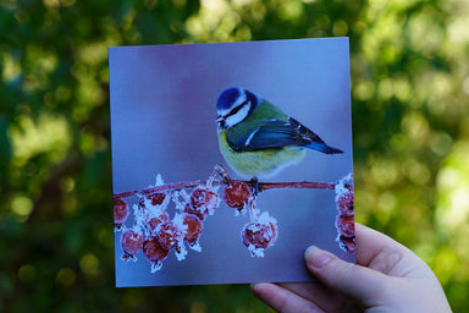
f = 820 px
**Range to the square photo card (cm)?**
49.8

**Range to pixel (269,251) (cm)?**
49.4

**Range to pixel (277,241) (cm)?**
49.4

